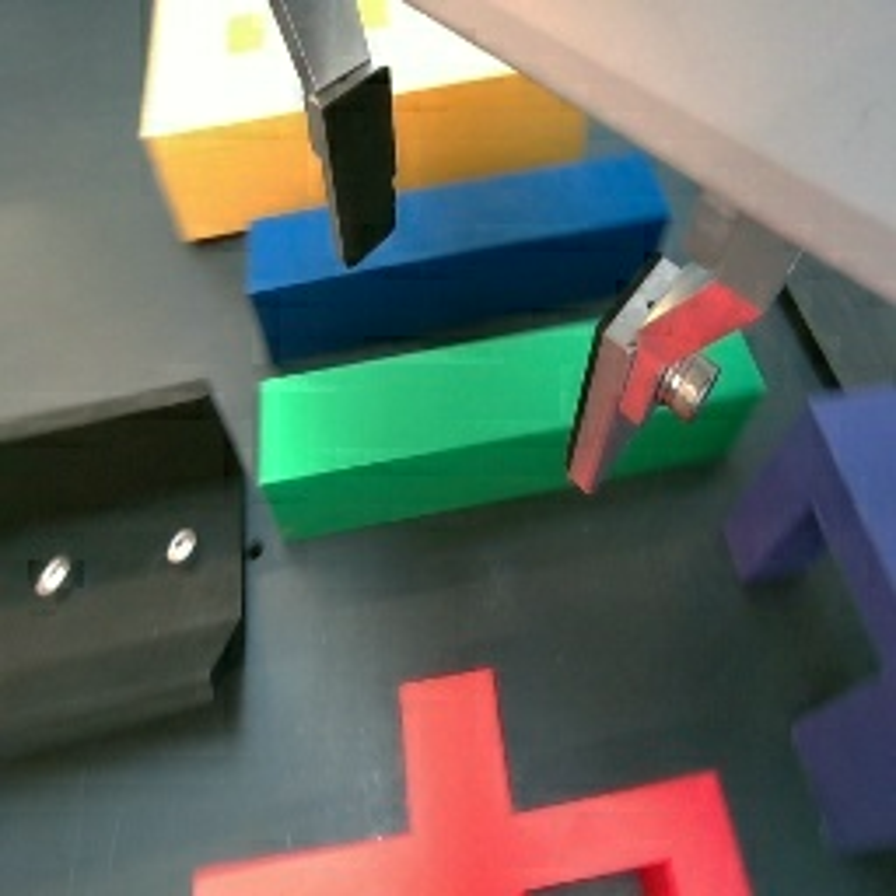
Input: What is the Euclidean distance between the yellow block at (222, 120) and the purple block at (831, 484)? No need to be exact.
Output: 11 in
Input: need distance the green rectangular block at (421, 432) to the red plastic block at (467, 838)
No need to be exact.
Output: 4 in
